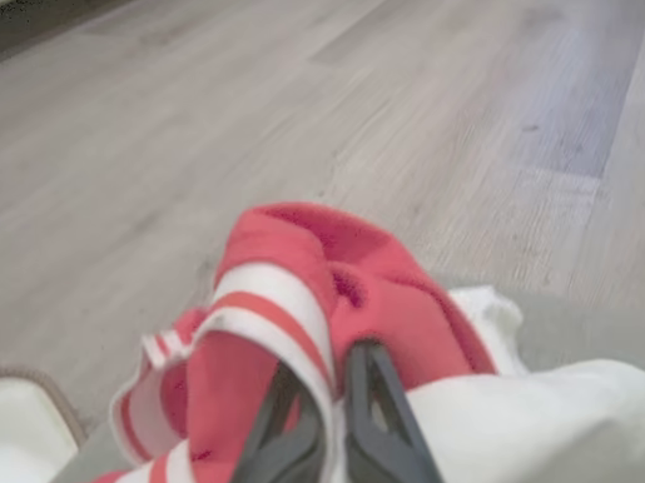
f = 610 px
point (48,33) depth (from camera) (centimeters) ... 184.2
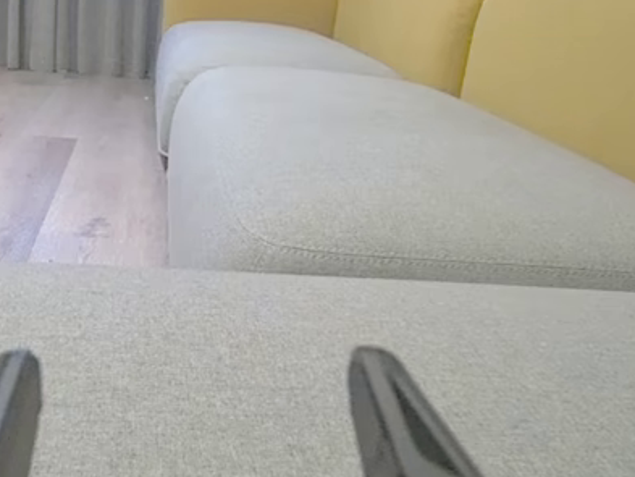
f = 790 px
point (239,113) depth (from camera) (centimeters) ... 114.7
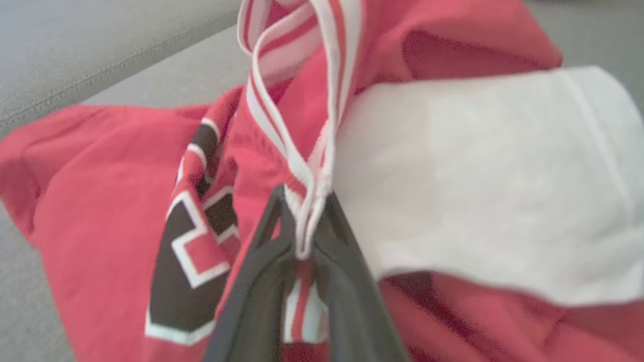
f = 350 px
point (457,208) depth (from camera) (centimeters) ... 10.0
